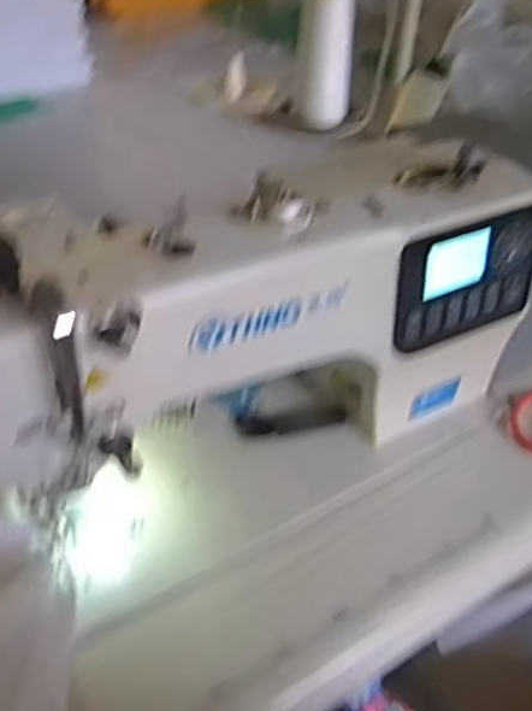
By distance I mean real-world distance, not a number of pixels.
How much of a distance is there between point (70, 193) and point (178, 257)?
2.25 meters

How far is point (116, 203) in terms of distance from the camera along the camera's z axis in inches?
100.20

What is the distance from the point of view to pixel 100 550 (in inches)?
25.11

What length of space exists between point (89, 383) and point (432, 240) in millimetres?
267

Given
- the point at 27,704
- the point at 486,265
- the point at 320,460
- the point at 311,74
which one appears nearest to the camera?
the point at 27,704

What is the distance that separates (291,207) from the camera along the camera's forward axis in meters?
0.51

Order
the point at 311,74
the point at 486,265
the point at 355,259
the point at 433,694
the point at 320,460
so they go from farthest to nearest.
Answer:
the point at 433,694 > the point at 311,74 > the point at 320,460 > the point at 486,265 > the point at 355,259

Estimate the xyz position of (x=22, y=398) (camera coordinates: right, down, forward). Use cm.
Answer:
(-13.9, 2.3, 42.3)

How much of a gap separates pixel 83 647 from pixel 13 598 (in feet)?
0.23

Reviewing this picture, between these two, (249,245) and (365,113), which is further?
(365,113)

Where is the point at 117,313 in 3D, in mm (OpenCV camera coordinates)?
(-85, -25, 422)

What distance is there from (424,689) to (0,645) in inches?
35.37

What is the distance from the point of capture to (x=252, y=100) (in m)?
1.02

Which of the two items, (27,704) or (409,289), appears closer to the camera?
(27,704)

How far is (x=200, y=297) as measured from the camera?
0.47 meters

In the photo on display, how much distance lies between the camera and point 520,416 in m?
0.69

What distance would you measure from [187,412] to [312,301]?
7.60 inches

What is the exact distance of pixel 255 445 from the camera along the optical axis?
655mm

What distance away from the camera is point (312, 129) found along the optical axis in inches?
39.32

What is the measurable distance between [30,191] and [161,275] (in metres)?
2.26

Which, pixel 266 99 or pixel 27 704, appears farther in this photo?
pixel 266 99

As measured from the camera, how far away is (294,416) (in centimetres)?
67.3

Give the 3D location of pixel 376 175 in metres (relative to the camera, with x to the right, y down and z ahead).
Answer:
(0.089, -0.146, 0.587)
